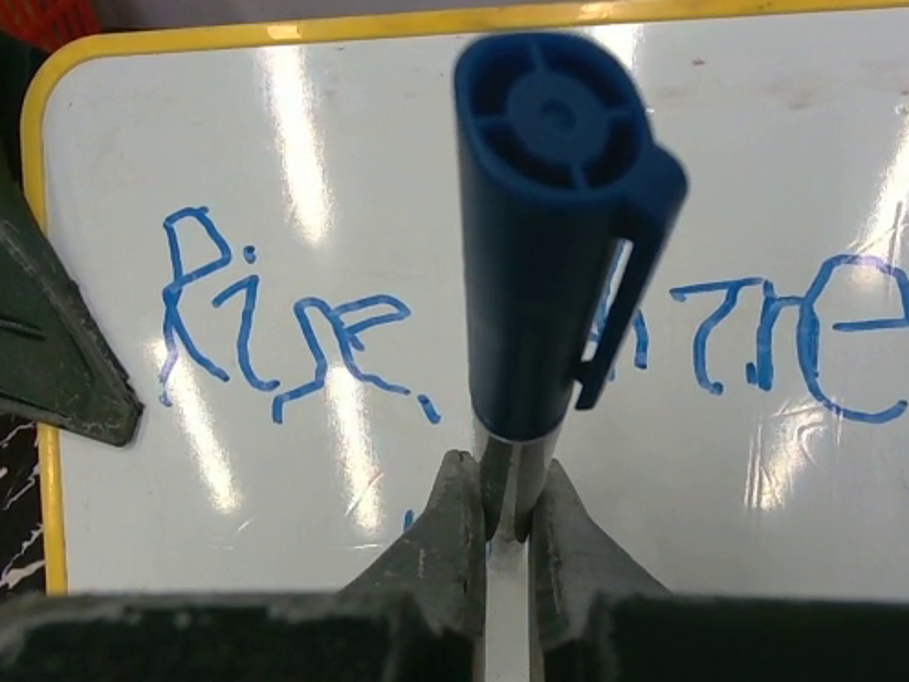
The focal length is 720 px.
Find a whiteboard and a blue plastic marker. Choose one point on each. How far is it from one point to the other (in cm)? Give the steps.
Whiteboard: at (851, 409), depth ≈ 17.9 cm
Blue plastic marker: at (565, 176), depth ≈ 4.8 cm
Gap in the image plane ≈ 8.2 cm
Depth gap = 17.9 - 4.8 = 13.1 cm
Straight-line distance = √(gap in the image plane² + depth gap²) = √(8.2² + 13.1²) = 15.5 cm
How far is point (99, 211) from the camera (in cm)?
20.2
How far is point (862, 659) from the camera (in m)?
0.03
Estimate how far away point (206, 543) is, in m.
0.20
